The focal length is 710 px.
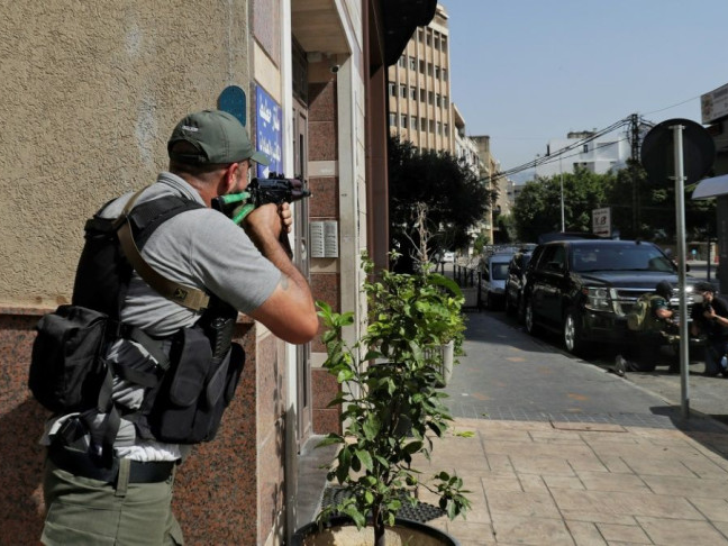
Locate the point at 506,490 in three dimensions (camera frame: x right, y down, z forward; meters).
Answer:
(0.94, 1.43, 4.65)

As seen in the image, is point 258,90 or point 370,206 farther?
point 370,206

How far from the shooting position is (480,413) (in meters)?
6.97

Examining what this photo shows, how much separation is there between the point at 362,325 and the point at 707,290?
5923mm

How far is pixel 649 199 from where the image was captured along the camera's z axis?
54.7 metres

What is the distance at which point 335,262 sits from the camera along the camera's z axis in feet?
18.6

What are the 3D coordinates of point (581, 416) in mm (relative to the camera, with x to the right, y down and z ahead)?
(2117, 1395, 6882)

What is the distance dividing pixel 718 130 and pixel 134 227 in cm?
2791

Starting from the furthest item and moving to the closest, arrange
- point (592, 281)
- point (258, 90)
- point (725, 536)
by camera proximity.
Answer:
point (592, 281) → point (725, 536) → point (258, 90)

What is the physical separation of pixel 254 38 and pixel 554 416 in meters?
5.08

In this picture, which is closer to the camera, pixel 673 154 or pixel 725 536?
pixel 725 536

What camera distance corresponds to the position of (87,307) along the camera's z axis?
6.29ft

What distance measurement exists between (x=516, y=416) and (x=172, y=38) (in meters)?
5.07

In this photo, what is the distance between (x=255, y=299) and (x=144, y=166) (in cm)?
151

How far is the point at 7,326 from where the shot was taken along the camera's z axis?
10.1ft

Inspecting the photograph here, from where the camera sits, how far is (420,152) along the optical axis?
32.9 meters

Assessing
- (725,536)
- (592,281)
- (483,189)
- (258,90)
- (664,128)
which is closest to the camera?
(258,90)

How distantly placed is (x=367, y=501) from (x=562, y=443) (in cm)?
325

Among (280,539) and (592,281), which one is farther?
(592,281)

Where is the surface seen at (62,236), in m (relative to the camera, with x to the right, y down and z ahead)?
(-1.35, -0.16, 3.16)

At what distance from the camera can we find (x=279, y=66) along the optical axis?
3544 mm

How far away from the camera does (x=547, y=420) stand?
6659 millimetres

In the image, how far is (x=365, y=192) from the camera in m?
7.18
